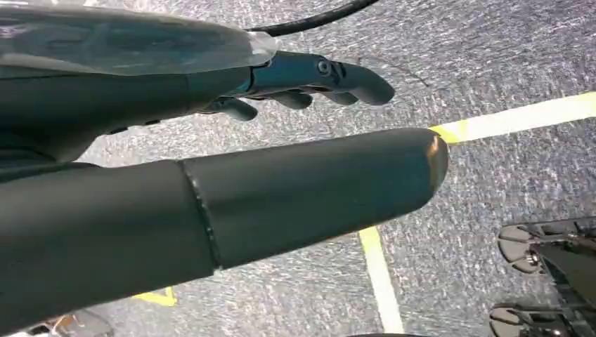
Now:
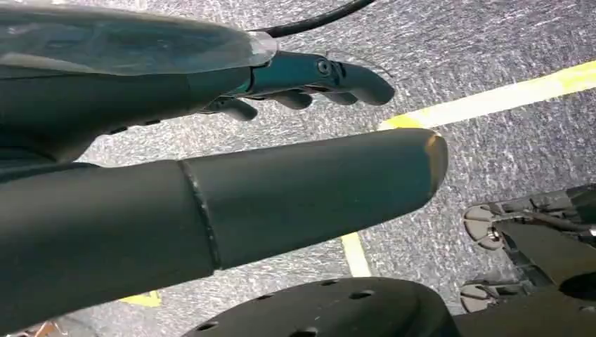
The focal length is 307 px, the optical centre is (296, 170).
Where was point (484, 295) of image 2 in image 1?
[516, 320]
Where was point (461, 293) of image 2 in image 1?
[490, 316]
